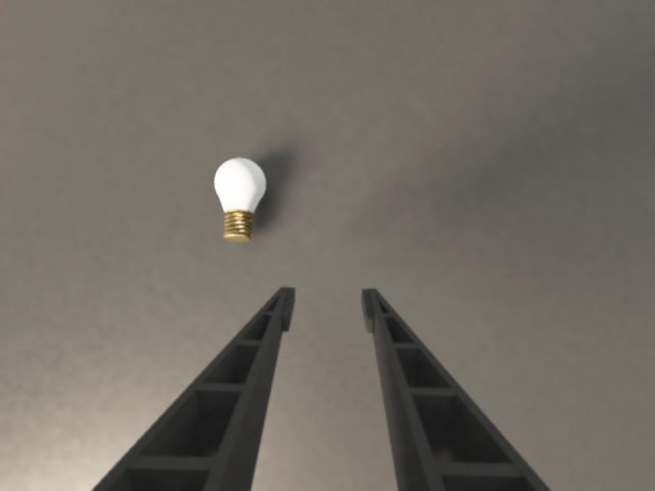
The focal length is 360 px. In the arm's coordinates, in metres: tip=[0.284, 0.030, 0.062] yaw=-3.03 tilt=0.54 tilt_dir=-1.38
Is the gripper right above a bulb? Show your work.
Bulb: pixel (239, 195)
Spot straight below the gripper: (331, 300)
Gap right in the image ≈ -0.039 m
Gap up in the image ≈ 0.043 m
Image right, in the arm's axes = (cos(yaw), sin(yaw)) = (cos(-3.03), sin(-3.03)) = (-0.994, -0.111)
Image up, in the arm's axes = (-sin(yaw), cos(yaw)) = (0.111, -0.994)
Move = gap right * image right + gap up * image up = -0.039 * (-0.994, -0.111) + 0.043 * (0.111, -0.994) = (0.044, -0.038) m
New position = tip + move = (0.284, 0.030) + (0.044, -0.038) = (0.328, -0.008) m
Length of the move = sqrt(0.044^2 + (-0.038)^2) = 0.058 m
Lined up (within 0.02 m)? 0.058 >= 0.02, so no
